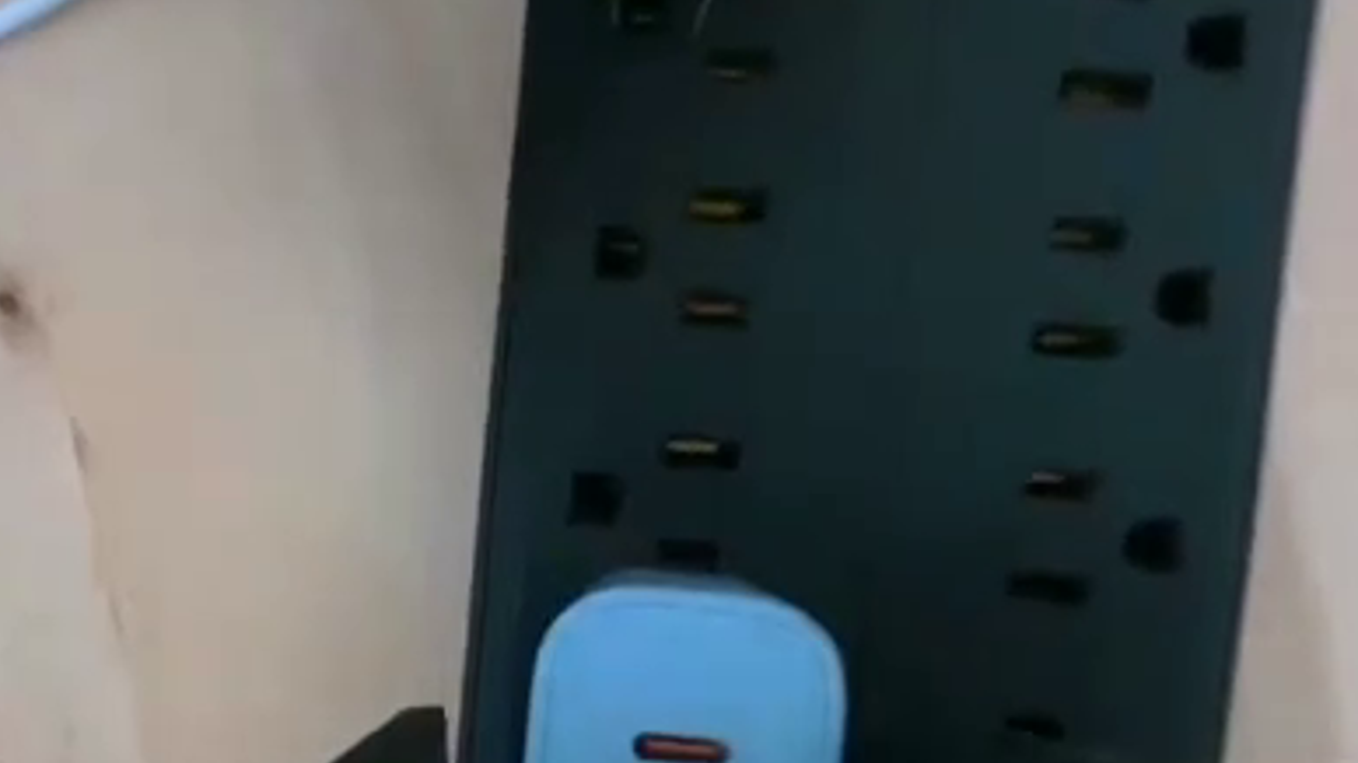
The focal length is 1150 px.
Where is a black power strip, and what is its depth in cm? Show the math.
Location: (904, 159)
Edges: (486, 507), (1243, 576)
Size in the image = sqrt((1243 - 486)**2 + (576 - 507)**2) = 760 px
Physical size ~ 9.6 cm
Distance from the camera = focal length * physical size / size in the image = 1150 * 9.6 / 760 = 14.5 cm
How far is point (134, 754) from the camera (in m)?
0.177
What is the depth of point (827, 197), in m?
0.145
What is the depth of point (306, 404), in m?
0.173
